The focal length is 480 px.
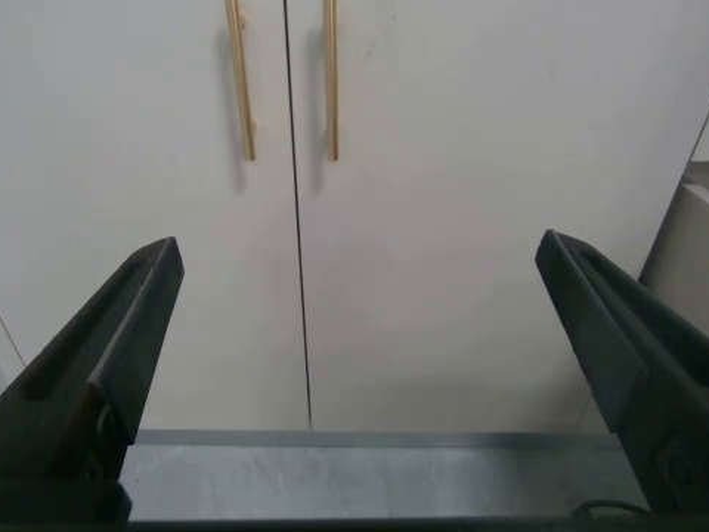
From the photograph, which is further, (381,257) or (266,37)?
(381,257)

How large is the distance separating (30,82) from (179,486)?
67.3cm

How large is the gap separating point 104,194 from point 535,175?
460mm

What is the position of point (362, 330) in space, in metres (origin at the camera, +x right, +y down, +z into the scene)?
(0.009, 0.085, 0.638)

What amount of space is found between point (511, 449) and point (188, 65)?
80.9 cm

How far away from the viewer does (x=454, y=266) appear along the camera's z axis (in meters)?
0.58

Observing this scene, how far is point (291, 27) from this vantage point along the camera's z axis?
16.55 inches

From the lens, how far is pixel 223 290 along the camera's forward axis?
58.7cm

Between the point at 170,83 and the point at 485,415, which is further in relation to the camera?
the point at 485,415

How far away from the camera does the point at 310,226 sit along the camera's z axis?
0.54 meters

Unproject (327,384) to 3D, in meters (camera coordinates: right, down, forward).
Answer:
(-0.042, 0.175, 0.703)

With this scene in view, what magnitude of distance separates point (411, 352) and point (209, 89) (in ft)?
1.37

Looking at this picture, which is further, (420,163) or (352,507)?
(352,507)

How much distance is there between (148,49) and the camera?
16.66 inches

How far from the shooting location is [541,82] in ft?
1.51

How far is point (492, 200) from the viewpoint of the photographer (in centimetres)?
53.3

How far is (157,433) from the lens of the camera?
33.00 inches

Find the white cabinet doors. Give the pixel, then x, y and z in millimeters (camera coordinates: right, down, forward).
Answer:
(306, 192), at (-53, -78, 516)
